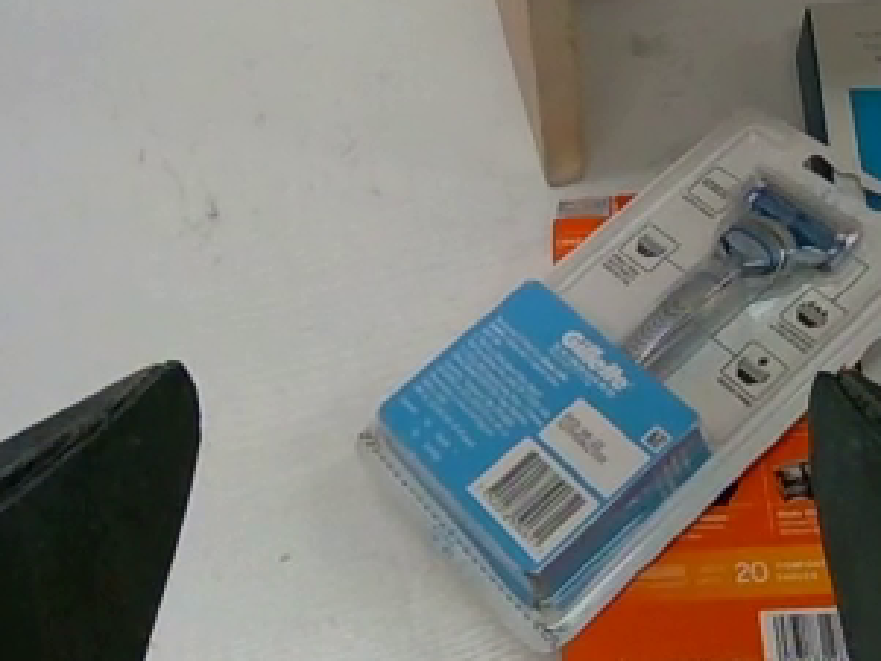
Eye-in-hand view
The camera sees the orange pack located at (721,630) at a depth of 0.328 metres.
As the crow flies, the orange pack located at (721,630) to the Gillette blister pack located at (604,402) is 0.074 metres.
At full length, the Gillette blister pack located at (604,402) measures close to 0.189 metres.
